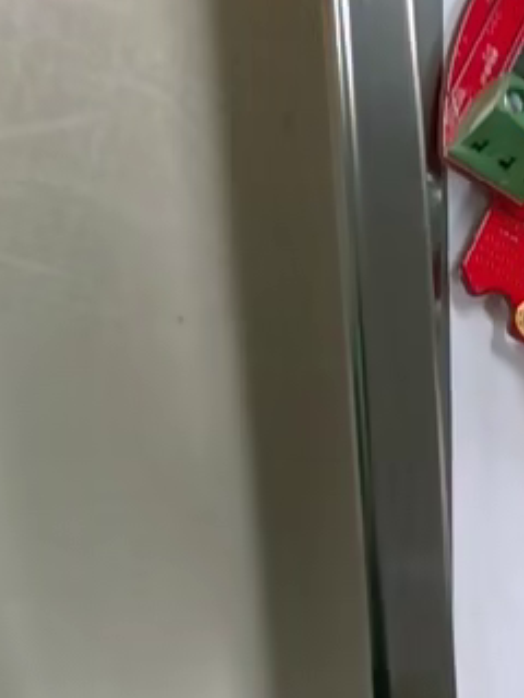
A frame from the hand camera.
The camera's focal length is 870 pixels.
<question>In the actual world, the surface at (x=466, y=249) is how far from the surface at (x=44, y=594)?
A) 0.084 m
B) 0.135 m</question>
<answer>A)</answer>
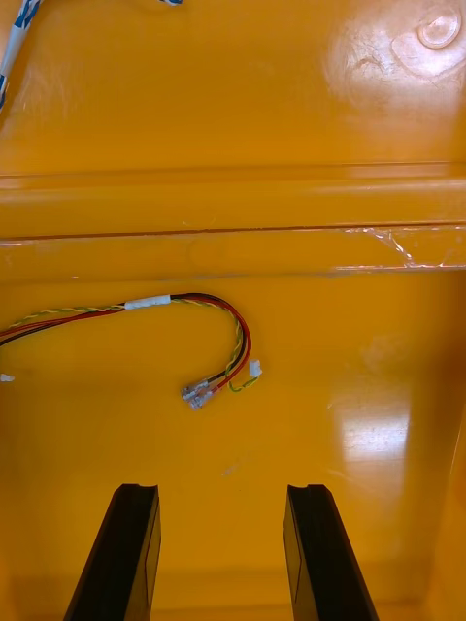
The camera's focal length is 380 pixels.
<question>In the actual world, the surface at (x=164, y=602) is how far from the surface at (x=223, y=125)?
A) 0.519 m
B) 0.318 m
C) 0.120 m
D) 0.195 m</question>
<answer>B)</answer>
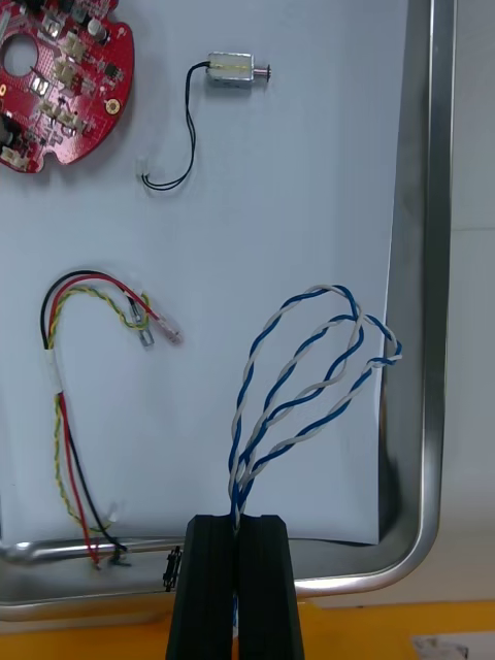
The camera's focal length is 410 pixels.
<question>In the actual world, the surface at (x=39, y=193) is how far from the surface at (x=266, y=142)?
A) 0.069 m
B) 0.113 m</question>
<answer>B)</answer>
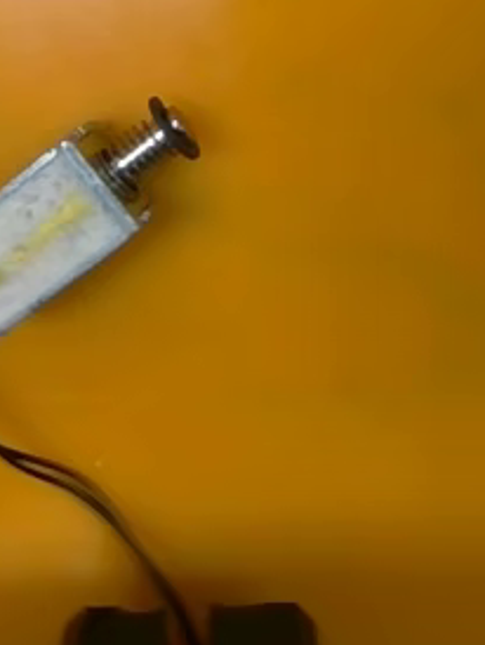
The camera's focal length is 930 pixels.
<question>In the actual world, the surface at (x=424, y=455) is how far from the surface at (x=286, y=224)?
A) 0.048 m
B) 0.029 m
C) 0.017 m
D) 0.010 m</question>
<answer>B)</answer>
